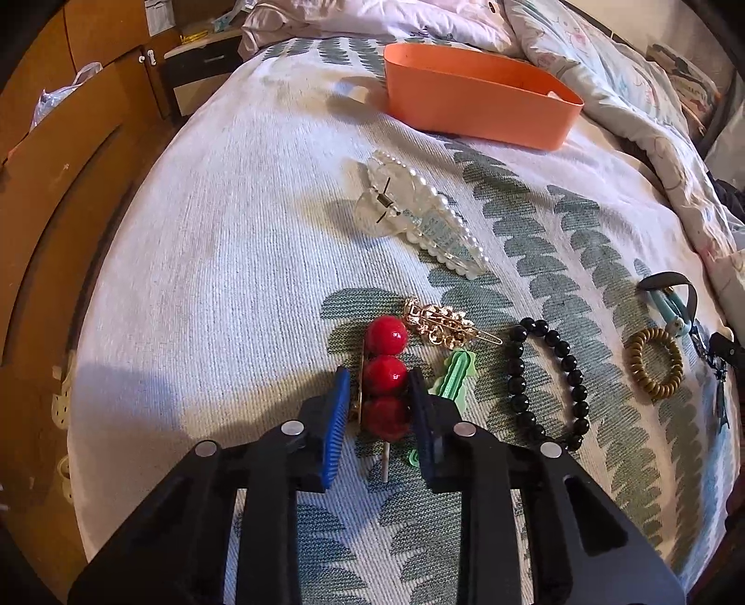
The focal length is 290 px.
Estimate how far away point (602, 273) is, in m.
0.17
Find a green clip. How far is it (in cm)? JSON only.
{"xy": [454, 377], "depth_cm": 12.5}
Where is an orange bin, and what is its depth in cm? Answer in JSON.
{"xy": [480, 103], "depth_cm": 18.8}
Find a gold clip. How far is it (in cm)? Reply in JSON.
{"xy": [438, 324], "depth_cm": 13.9}
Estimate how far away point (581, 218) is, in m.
0.18
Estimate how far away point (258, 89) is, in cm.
26.2
